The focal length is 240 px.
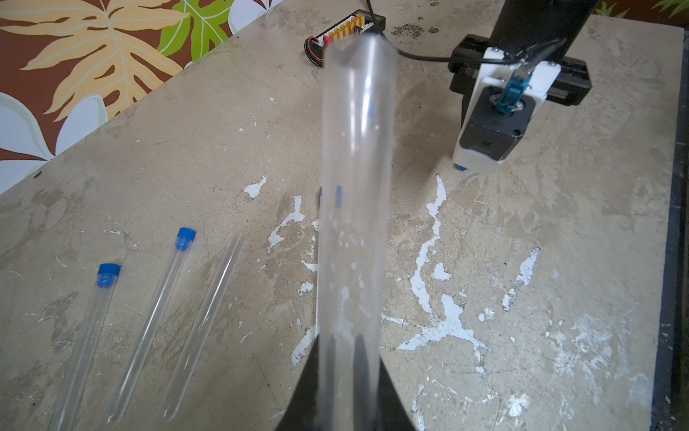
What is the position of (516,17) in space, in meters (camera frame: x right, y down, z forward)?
(0.126, -0.132, 0.175)

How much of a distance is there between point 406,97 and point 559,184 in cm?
21.0

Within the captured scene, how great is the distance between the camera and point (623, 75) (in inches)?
12.68

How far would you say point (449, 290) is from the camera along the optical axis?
21.5 cm

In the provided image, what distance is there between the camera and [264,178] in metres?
0.303

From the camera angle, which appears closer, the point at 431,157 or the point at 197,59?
the point at 431,157

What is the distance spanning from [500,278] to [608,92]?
0.983ft

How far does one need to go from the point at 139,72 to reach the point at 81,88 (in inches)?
3.36

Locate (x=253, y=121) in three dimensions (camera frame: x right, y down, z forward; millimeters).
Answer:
(-133, -126, 359)

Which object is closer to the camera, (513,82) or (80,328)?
(513,82)

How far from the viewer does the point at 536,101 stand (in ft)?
0.520

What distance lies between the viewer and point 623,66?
0.331m

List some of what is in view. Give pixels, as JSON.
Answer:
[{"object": "tube", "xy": [352, 186]}]

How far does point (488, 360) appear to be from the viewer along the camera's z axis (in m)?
0.187

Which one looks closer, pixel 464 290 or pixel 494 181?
pixel 464 290

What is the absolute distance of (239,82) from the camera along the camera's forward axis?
1.364 feet

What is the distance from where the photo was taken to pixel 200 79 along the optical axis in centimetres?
43.5

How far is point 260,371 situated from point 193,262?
0.129 meters
